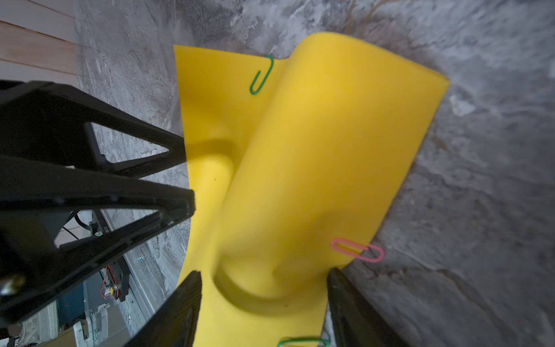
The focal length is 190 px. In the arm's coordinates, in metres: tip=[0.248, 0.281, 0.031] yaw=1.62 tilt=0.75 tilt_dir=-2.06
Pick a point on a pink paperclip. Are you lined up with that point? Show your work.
Pink paperclip: pixel (338, 240)
Where the gripper would land if lowered vertically: (292, 261)
Error right in the picture: about 0.027 m
Error up in the picture: about 0.022 m
Picture right, in the arm's axes = (cos(yaw), sin(yaw)) = (cos(1.62), sin(1.62)) = (-0.049, 0.999)
Picture up, in the arm's axes = (-sin(yaw), cos(yaw)) = (-0.999, -0.049)
Move = error right * picture right + error up * picture up = 0.027 * (-0.049, 0.999) + 0.022 * (-0.999, -0.049) = (-0.023, 0.026) m
New position = tip + move = (0.248, 0.281) + (-0.023, 0.026) = (0.225, 0.307) m
Length of the move = sqrt((-0.023)^2 + 0.026^2) = 0.035 m
Lined up (within 0.02 m)? 0.035 >= 0.02, so no
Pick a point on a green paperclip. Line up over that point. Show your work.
Green paperclip: pixel (251, 90)
Where the gripper would land if lowered vertically: (292, 261)
Error right in the picture: about -0.025 m
Error up in the picture: about 0.092 m
Picture right, in the arm's axes = (cos(yaw), sin(yaw)) = (cos(1.62), sin(1.62)) = (-0.049, 0.999)
Picture up, in the arm's axes = (-sin(yaw), cos(yaw)) = (-0.999, -0.049)
Move = error right * picture right + error up * picture up = -0.025 * (-0.049, 0.999) + 0.092 * (-0.999, -0.049) = (-0.091, -0.029) m
New position = tip + move = (0.248, 0.281) + (-0.091, -0.029) = (0.157, 0.252) m
Length of the move = sqrt((-0.091)^2 + (-0.029)^2) = 0.096 m
Lined up before moving (within 0.02 m)? 0.096 >= 0.02, so no
